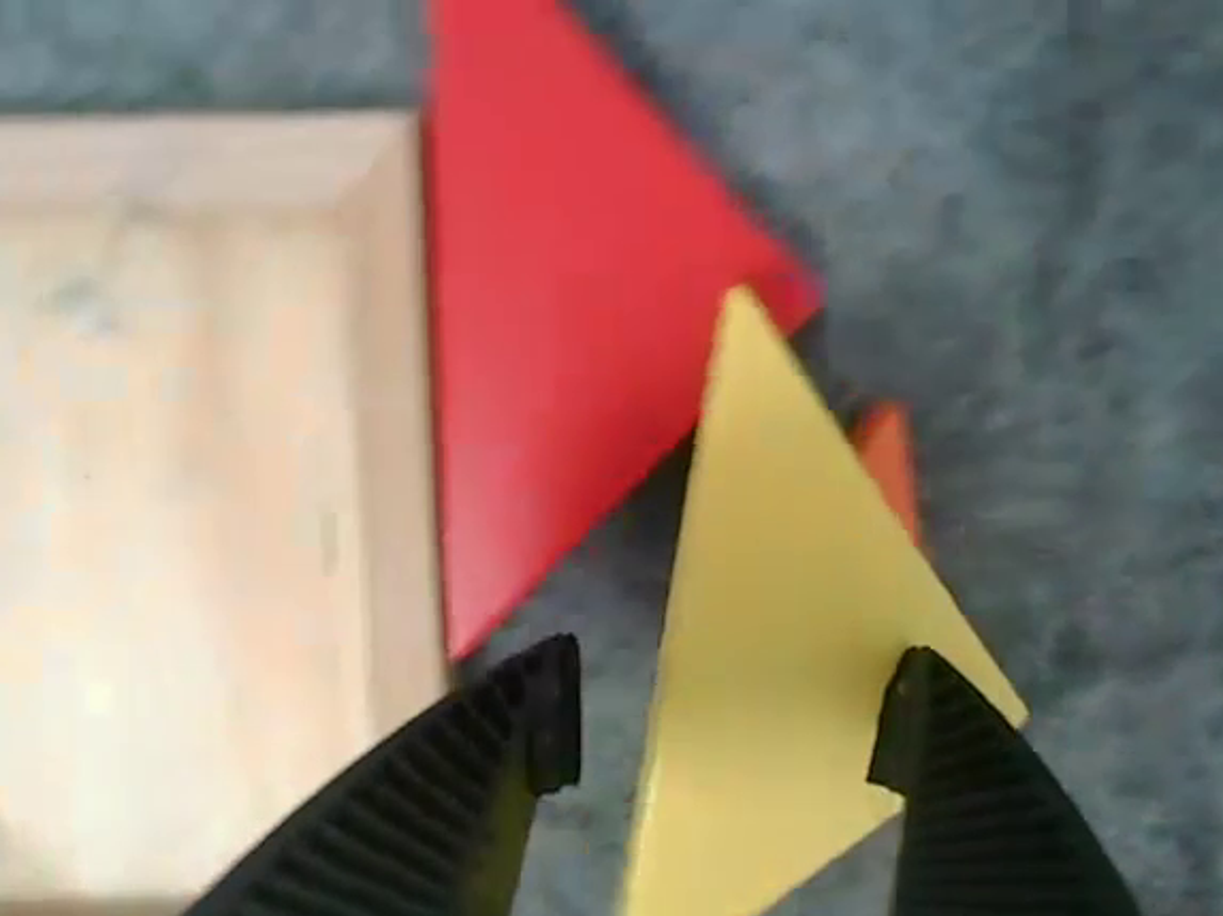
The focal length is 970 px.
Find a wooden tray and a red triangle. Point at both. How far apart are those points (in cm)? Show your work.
Wooden tray: at (188, 577), depth ≈ 14.4 cm
Red triangle: at (592, 244), depth ≈ 13.0 cm
Gap in the image plane ≈ 7.5 cm
Depth gap = 14.4 - 13.0 = 1.4 cm
Total distance = √(gap in the image plane² + depth gap²) = √(7.5² + 1.4²) = 7.6 cm
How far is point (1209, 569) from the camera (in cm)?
13.6
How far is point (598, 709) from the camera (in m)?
0.145
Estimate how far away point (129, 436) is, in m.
0.140
